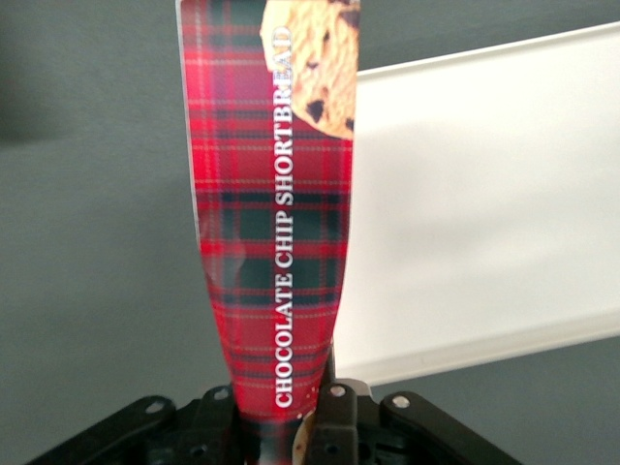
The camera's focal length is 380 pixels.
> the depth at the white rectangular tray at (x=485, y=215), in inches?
13.3 inches
